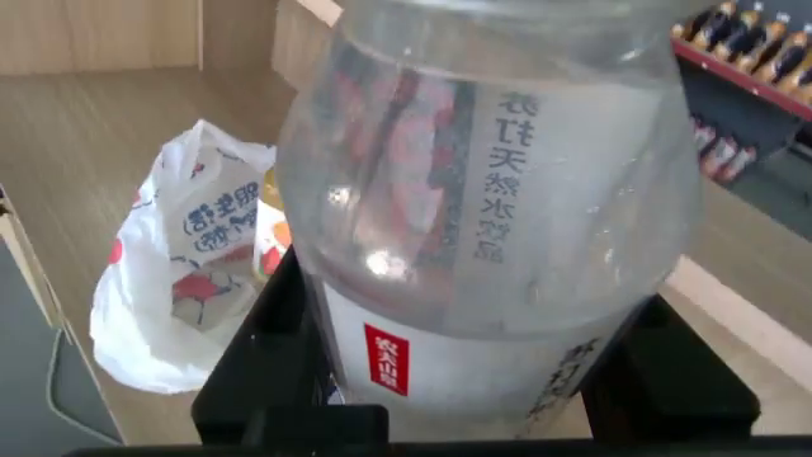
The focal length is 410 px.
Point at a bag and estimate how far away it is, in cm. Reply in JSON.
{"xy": [193, 281], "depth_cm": 45.8}
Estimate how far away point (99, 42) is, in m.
0.642
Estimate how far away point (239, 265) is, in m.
0.487
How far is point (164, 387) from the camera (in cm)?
36.4
